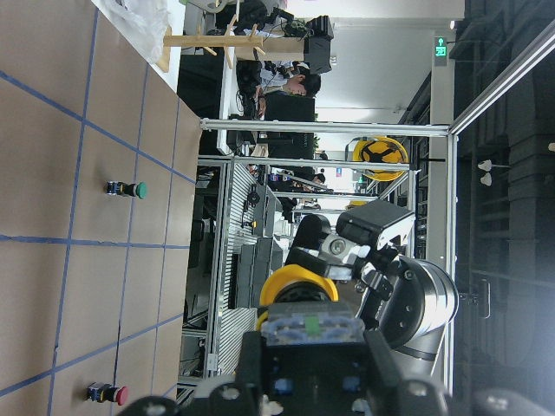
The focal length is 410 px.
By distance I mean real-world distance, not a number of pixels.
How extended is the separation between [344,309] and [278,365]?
33 mm

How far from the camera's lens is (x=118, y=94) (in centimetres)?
92.6

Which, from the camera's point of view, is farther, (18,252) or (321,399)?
(18,252)

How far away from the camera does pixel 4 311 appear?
2.016 feet

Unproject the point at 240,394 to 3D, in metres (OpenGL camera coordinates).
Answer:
(-0.012, -0.051, -0.110)

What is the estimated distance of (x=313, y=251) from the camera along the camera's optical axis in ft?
1.120

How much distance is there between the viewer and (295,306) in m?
0.155

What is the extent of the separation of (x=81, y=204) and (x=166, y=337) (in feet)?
2.102

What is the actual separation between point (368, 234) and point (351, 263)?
0.084ft

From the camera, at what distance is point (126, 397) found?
2.990ft

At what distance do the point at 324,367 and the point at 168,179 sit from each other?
1.192m

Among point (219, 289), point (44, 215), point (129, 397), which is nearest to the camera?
point (44, 215)

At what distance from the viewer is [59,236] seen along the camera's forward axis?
741 millimetres

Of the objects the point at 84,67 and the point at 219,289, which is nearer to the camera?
the point at 84,67

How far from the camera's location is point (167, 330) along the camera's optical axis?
1296mm

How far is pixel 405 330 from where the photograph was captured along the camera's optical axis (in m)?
0.366

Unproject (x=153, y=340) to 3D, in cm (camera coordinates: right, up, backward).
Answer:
(-38.3, -38.5, -118.0)

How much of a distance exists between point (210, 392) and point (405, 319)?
0.916 feet

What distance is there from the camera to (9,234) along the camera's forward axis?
2.036 feet

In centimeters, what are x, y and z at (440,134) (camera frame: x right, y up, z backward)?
(60.8, 28.5, -157.6)

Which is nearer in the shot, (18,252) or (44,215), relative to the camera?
(18,252)

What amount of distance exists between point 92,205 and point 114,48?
1.162 feet

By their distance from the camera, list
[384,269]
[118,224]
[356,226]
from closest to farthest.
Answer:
[384,269] → [356,226] → [118,224]
